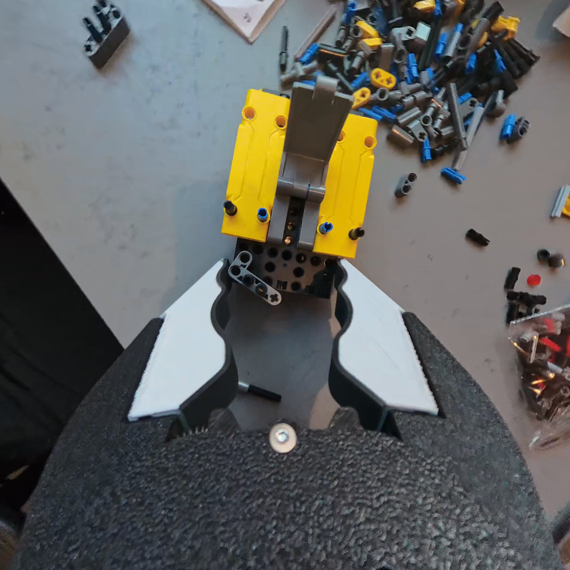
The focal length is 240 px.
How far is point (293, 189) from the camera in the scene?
0.115 m

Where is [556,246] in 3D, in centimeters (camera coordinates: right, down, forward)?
(20.5, -2.9, 18.0)

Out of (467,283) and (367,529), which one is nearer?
(367,529)

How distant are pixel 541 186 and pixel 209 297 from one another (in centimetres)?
24.5

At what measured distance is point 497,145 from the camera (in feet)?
0.557

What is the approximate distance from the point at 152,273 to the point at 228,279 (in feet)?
0.182

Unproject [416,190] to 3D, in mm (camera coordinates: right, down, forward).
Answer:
(91, -65, 165)

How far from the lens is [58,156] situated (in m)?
0.138

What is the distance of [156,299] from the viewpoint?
0.150 metres

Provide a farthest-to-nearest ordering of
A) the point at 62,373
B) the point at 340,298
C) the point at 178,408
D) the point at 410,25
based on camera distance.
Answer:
the point at 62,373, the point at 410,25, the point at 340,298, the point at 178,408

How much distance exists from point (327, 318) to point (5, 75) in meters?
0.232

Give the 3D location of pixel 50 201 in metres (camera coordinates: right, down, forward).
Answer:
(-0.136, -0.049, 0.139)

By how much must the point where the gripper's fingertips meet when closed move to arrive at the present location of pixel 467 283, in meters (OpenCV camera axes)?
(0.133, 0.013, 0.022)

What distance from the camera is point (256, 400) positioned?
0.161 m

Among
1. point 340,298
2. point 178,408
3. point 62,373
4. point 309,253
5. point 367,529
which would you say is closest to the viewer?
point 367,529

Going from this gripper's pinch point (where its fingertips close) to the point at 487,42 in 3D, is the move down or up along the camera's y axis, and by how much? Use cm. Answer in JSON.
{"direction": "up", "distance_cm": 14.6}

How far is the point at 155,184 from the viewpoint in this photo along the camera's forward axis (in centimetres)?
14.5

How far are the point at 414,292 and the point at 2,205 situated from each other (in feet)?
1.358

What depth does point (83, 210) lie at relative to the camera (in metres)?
0.141

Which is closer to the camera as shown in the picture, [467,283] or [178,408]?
[178,408]

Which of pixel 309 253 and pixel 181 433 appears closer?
pixel 181 433

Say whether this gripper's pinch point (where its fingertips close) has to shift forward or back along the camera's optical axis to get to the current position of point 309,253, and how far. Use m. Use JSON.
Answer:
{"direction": "back", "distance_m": 0.020}

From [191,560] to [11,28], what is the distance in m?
0.246

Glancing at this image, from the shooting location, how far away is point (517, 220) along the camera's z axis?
17.6 centimetres

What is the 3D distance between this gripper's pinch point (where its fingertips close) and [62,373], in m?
0.237

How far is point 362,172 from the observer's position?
124 mm

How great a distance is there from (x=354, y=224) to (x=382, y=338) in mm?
67
